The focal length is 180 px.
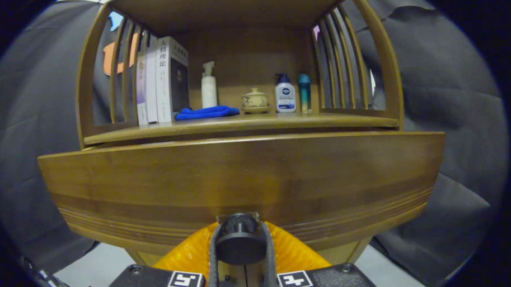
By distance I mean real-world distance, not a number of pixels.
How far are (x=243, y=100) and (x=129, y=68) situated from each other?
328 millimetres

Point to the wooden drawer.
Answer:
(239, 185)

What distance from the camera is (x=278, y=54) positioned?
520 mm

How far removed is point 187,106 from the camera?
509mm

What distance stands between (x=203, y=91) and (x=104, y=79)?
0.817 metres

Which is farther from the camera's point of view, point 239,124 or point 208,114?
point 208,114

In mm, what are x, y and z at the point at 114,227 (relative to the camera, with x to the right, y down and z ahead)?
(-161, 108, 134)

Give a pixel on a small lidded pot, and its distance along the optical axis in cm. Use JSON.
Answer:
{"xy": [255, 100], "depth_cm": 47.3}

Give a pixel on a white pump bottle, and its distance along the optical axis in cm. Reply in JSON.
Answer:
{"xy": [208, 85], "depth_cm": 48.4}

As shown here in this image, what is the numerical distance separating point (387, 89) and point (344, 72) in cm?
18.5

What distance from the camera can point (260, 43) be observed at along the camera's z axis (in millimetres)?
509

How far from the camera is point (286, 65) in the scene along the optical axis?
52.8 centimetres

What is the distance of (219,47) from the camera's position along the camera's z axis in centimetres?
50.3

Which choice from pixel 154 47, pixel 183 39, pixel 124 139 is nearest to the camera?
pixel 124 139

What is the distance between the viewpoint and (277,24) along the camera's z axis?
0.474m

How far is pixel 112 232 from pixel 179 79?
17.92 inches

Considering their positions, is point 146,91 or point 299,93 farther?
point 299,93

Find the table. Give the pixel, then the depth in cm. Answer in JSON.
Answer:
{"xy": [239, 125], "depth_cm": 20.7}

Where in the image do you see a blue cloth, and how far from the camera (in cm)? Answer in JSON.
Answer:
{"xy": [205, 113], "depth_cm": 41.6}

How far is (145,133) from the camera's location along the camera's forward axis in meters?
0.203

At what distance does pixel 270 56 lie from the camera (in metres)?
0.520

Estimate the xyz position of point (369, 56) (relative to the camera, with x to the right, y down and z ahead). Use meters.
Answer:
(0.617, -0.548, 0.703)

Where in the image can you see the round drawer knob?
[239, 240]
